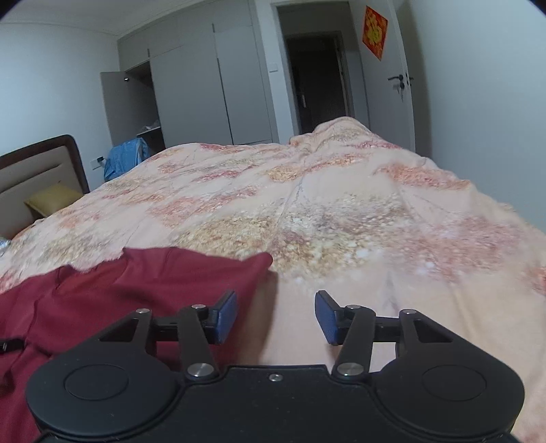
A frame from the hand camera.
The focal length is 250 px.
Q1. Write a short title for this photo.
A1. Bed with floral bedspread

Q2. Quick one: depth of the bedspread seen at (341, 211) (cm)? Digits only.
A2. 35

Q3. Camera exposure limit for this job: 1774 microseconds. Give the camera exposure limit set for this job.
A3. 1774 microseconds

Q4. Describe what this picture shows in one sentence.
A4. A bed with a pale floral cover and a dark red cloth on it stands in a room with grey wardrobes and a doorway, with black gripper parts along the bottom edge.

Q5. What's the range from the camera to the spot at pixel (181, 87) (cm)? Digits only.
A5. 238

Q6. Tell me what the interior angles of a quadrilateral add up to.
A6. The interior angles of a quadrilateral add up to 360 degrees.

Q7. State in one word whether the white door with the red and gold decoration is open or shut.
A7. Open

